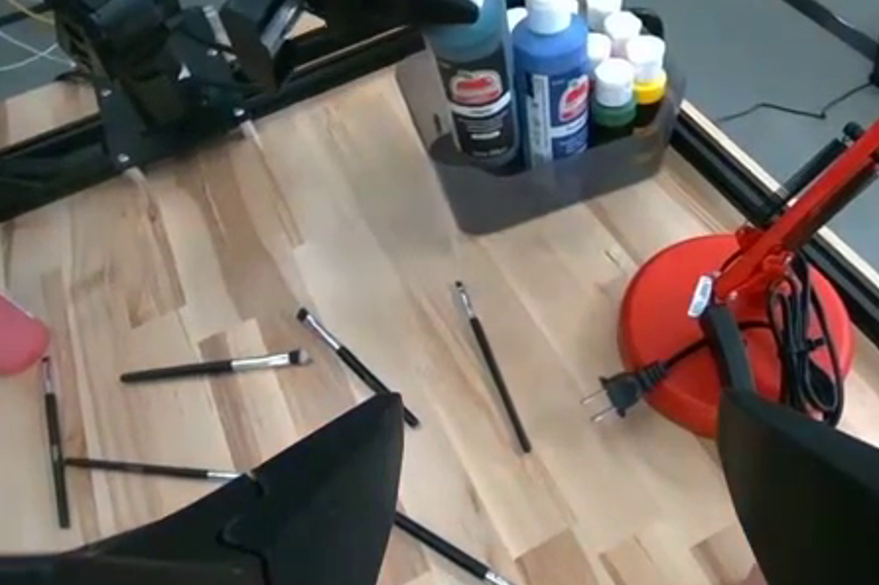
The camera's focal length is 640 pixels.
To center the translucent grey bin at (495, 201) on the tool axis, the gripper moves 2.3 centimeters to the left and 4.2 centimeters down.
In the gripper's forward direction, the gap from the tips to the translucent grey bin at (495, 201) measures 38.2 centimeters.
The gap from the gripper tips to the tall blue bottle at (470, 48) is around 30.5 centimeters.
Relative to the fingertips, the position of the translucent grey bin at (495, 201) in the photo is higher.
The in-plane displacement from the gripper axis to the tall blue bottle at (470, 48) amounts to 3.5 centimeters to the left and 6.4 centimeters up.
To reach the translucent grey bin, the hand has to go left.
